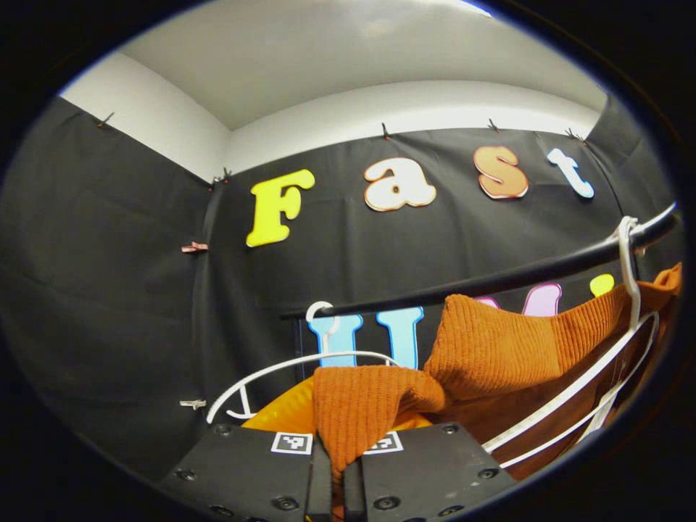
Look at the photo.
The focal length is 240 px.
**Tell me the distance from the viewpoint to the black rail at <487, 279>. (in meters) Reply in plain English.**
The black rail at <487, 279> is at a depth of 0.164m.

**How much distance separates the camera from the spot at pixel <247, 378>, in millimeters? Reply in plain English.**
The spot at pixel <247, 378> lies at roughly 239mm from the camera.

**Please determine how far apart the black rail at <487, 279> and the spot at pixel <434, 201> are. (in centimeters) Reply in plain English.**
Measured in 3D, the distance from the black rail at <487, 279> to the spot at pixel <434, 201> is 55.5cm.

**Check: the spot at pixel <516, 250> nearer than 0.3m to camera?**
Nope.

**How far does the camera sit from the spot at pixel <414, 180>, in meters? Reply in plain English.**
Seen from the camera, the spot at pixel <414, 180> lies at a depth of 0.696m.

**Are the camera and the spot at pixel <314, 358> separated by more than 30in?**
Nope.

